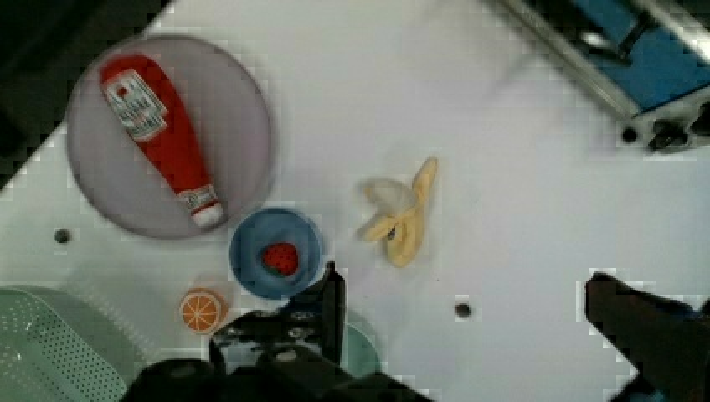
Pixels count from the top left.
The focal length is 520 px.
**Question:** Less than 13 in between the lens and the spot at 523,221? Answer in JSON.
**Answer:** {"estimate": false}

**Question:** How far away does the banana at 402,213 sit from the point where this was shot, in inches? No need to be exact. Answer in JSON.
**Answer:** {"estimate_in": 24}

**Question:** Estimate the distance between the camera and the spot at 449,355. Report lengths in inches. No need to be exact. Answer in JSON.
**Answer:** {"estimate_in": 24}

**Question:** Is the spot at 238,86 more than 41 in from where the picture was taken? Answer in JSON.
**Answer:** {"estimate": false}

**Question:** distance camera the spot at 56,248
Report lengths in inches. No need to be exact. Answer in JSON.
**Answer:** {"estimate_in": 24}

**Question:** Check: the spot at 568,104 nearer than 33 in to camera? Answer in JSON.
**Answer:** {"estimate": true}

**Question:** What depth does the camera see the spot at 303,175 at, in inches? No need to be exact. Answer in JSON.
**Answer:** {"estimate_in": 24}

